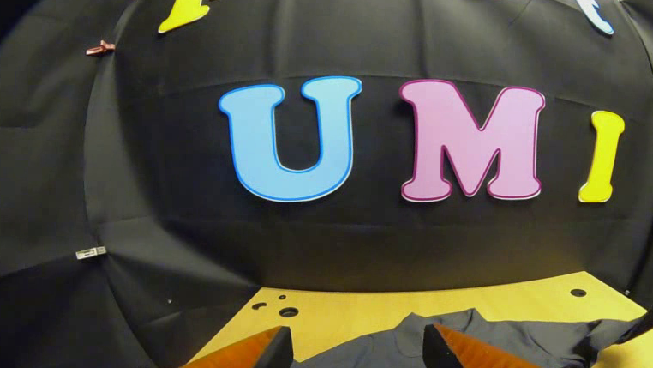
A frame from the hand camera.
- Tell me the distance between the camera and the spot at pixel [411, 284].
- 68.8 cm.
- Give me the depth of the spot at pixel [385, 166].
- Close to 60.9 cm.
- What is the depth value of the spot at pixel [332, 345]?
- I'd say 49.1 cm.
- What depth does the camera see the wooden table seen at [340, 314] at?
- Close to 61.3 cm.
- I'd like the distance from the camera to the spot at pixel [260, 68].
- Maybe 60.6 cm.
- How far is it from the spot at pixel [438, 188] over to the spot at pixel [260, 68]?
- The distance is about 53.6 cm.
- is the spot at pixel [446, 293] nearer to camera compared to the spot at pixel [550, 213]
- No.
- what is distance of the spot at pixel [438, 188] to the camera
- Somewhere near 58.9 cm.
